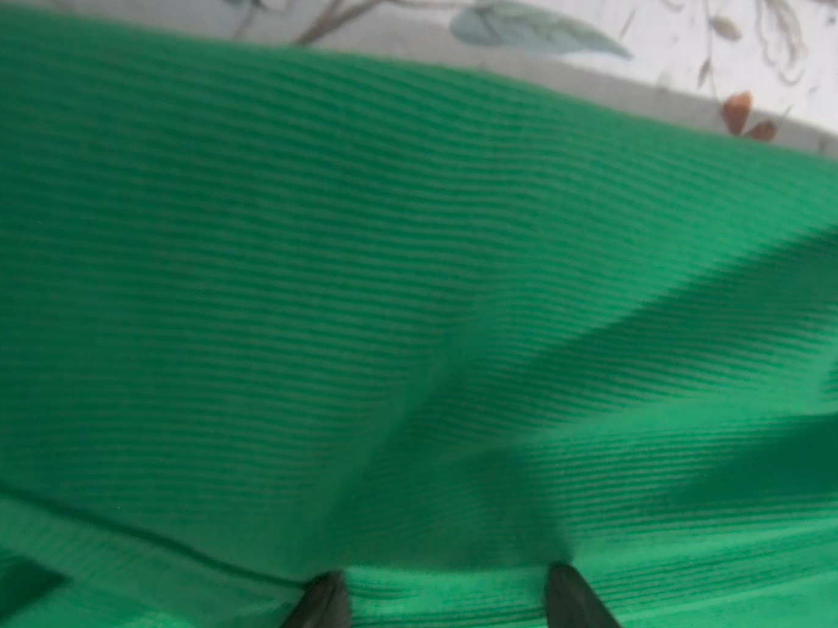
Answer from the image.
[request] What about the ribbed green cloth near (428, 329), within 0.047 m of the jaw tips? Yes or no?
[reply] no
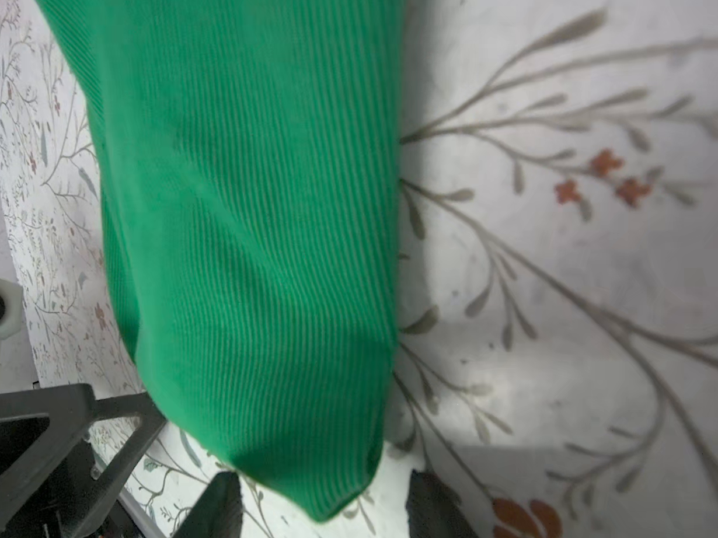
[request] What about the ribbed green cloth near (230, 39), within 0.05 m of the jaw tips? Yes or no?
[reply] no
